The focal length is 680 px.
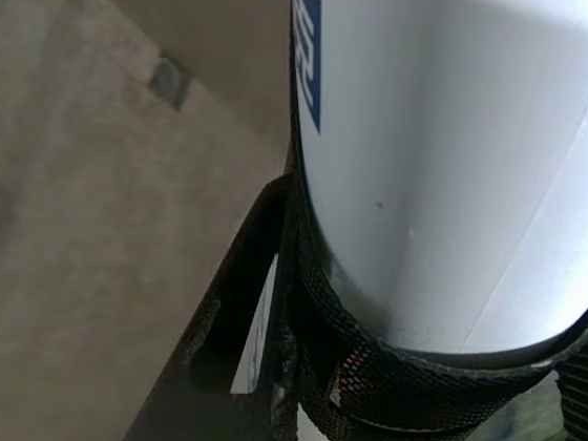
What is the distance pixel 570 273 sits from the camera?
70 millimetres

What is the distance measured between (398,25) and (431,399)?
0.056m

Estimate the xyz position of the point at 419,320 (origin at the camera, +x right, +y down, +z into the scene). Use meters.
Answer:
(0.015, 0.012, 0.078)

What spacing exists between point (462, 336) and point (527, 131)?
1.23 inches

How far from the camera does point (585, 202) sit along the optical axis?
0.201 ft

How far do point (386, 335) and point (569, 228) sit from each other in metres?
0.029

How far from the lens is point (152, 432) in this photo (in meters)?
0.078

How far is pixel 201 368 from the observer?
87mm

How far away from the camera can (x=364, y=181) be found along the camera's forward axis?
69 mm

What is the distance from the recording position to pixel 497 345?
0.262 feet

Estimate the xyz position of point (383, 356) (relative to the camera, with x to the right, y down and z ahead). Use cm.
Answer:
(1.2, 1.7, 8.6)

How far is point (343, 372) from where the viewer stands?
94mm

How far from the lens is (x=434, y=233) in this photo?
67mm

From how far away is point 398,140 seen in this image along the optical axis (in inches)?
2.44

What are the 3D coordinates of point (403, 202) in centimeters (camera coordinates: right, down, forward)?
(1.1, -0.2, 6.7)
